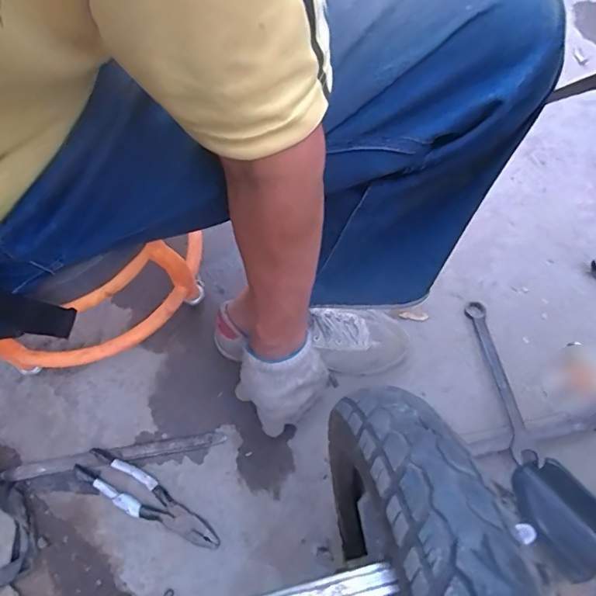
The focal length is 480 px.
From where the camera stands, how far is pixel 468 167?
16.80 inches

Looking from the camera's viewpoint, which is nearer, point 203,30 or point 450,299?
point 203,30

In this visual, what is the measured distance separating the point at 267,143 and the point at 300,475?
45.8 centimetres

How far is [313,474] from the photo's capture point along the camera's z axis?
0.62m

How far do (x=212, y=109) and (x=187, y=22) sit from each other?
5.2 cm

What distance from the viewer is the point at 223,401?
653 millimetres

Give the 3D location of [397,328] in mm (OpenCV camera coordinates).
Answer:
(142, 44, 684)

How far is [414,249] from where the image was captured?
1.652 feet

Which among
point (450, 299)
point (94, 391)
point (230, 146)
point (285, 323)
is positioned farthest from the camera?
point (450, 299)

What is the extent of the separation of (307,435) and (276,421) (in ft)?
0.31

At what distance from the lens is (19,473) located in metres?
0.61

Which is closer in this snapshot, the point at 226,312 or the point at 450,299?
the point at 226,312

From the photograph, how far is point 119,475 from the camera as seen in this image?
0.61 metres

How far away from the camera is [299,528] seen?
0.59 metres

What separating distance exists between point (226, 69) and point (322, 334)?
1.354ft

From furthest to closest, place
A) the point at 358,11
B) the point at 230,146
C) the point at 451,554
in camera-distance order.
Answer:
the point at 358,11 > the point at 230,146 > the point at 451,554

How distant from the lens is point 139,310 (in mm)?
709

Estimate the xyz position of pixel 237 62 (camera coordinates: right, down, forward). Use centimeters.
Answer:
(-3.1, -12.0, 24.4)

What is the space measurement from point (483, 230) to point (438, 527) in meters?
0.63

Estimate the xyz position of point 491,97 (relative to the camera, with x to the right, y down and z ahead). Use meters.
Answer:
(0.135, -0.139, 0.334)

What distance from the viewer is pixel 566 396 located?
2.163ft

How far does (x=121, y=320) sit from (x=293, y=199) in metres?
0.46

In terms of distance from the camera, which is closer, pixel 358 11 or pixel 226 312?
pixel 358 11
